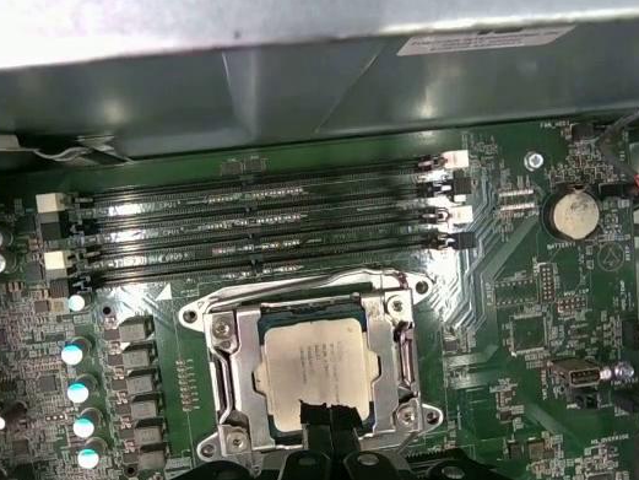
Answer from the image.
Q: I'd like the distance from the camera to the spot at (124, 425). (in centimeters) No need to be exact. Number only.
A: 19
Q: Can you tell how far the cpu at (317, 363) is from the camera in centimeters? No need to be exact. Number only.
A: 19
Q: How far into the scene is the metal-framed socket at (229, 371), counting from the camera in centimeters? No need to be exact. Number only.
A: 19
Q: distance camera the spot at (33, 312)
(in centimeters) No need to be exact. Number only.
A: 18
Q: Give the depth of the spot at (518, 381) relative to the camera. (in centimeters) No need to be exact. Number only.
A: 21
